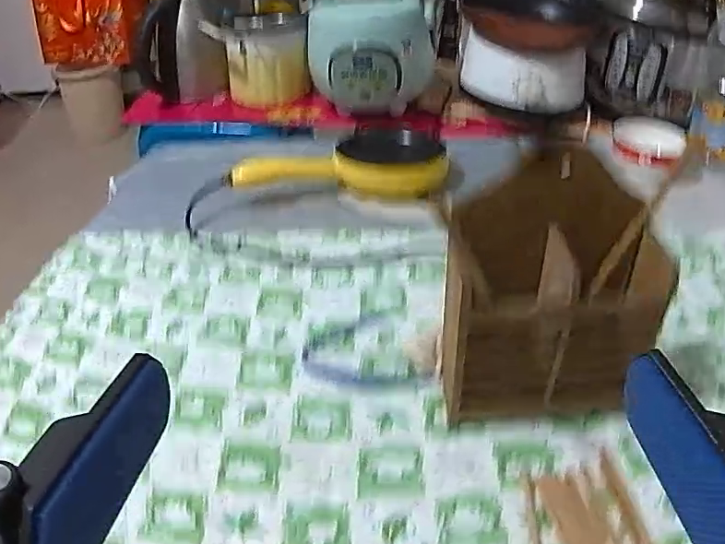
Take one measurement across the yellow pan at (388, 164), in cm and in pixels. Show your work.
Real size: about 26.2 cm
Edge pixels: (238, 163), (448, 163)
Size in pixels = 448 - 238 = 210 px
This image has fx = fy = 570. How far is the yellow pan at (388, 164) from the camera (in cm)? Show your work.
Distance = focal length * real size / size in pixels = 570 * 26.2 / 210 = 71.1 cm
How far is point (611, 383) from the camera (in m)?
0.368
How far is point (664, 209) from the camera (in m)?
0.687
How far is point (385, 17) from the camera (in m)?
0.852
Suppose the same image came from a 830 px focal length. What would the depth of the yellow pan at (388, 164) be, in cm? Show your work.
Distance = focal length * real size / size in pixels = 830 * 26.2 / 210 = 103.6 cm
